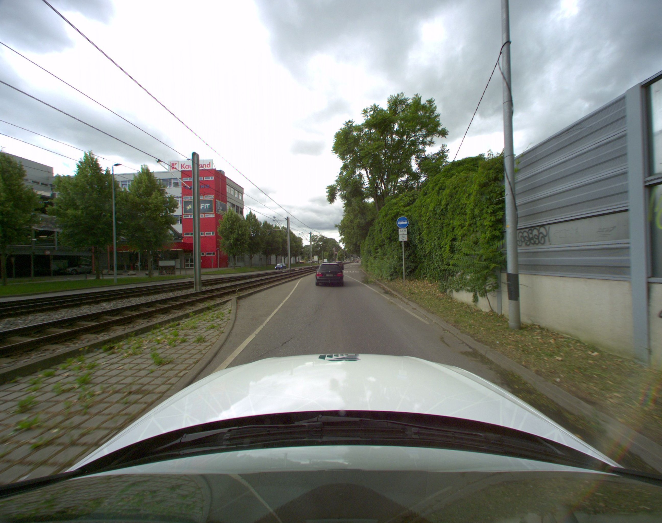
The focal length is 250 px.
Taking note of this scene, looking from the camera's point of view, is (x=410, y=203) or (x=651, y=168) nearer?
(x=651, y=168)

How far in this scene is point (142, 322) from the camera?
603cm

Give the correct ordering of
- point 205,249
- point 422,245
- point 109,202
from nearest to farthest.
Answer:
point 422,245 < point 109,202 < point 205,249

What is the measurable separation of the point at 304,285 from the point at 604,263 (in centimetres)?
1337

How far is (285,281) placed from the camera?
17509 mm

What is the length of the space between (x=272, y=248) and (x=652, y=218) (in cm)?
6866

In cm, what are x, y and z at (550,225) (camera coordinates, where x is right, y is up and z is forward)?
(397, 62, 457)

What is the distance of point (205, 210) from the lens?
55986 millimetres

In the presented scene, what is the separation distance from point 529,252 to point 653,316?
216 cm

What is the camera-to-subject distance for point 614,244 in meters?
3.48

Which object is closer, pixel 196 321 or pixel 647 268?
pixel 647 268

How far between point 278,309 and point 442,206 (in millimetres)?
6225

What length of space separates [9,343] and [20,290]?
2006 centimetres

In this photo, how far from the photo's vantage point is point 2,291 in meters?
16.7

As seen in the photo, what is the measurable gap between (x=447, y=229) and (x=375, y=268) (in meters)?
14.6

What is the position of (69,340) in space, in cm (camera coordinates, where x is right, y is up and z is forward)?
(-511, -152, 475)

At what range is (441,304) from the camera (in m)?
7.55

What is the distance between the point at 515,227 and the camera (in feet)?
16.2

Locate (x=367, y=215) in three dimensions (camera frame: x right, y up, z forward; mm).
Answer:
(4400, 5970, 33709)

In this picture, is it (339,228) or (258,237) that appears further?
(258,237)

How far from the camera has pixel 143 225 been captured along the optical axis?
27350 mm

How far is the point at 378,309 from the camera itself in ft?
25.7

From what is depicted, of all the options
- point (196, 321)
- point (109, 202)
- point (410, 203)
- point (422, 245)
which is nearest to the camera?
point (196, 321)
